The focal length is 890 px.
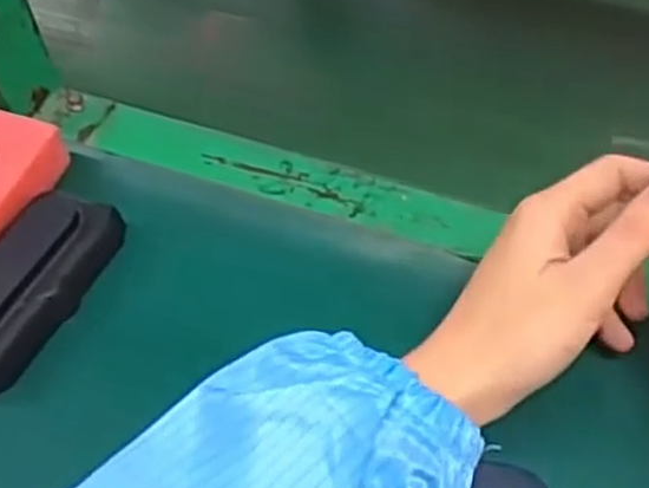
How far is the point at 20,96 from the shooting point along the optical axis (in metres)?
0.506

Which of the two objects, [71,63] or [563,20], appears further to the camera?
[563,20]

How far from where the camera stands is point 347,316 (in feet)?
1.471

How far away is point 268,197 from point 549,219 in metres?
0.165

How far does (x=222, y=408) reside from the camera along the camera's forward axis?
32.4cm

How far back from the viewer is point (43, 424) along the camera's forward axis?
420 mm

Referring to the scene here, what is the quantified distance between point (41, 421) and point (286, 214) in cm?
15.1

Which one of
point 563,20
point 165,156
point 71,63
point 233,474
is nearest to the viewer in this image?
point 233,474

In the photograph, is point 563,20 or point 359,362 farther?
point 563,20

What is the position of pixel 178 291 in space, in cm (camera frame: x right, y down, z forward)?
(-7.2, 2.3, 45.8)

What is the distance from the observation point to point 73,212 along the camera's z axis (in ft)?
1.486

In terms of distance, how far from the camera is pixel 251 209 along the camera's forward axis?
0.472 meters

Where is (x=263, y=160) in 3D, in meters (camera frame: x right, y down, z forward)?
(-0.033, -0.047, 0.496)

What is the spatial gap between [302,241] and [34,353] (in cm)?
13.7

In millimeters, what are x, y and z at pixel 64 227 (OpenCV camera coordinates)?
(-126, -9, 448)

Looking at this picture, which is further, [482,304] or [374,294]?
[374,294]

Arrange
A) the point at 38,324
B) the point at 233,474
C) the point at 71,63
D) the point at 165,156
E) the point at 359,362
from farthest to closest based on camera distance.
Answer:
the point at 71,63 → the point at 165,156 → the point at 38,324 → the point at 359,362 → the point at 233,474

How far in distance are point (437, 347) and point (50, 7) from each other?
0.390 m

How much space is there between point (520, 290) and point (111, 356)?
0.663 feet

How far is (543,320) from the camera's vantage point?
352mm

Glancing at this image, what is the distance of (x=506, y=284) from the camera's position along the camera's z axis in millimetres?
359

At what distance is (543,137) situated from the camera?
71.7 cm
